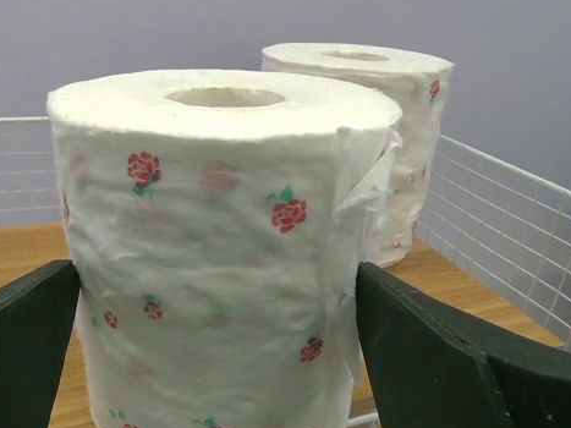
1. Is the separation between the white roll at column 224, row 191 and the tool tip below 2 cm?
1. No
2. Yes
1.
